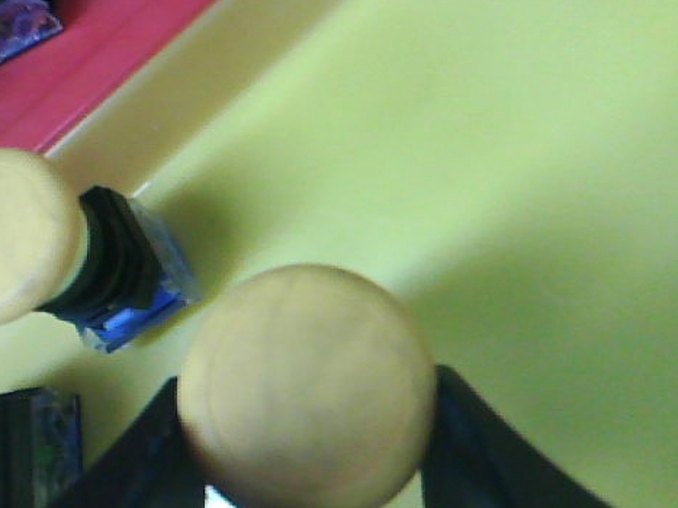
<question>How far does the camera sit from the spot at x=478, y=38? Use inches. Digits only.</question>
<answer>8.5</answer>
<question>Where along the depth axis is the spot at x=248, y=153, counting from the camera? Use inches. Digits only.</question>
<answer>8.8</answer>
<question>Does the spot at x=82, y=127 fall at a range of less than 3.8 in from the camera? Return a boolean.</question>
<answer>False</answer>
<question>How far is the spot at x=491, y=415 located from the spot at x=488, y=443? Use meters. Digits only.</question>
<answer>0.009</answer>
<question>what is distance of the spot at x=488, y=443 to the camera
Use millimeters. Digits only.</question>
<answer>91</answer>
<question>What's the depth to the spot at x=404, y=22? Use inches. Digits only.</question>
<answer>8.7</answer>
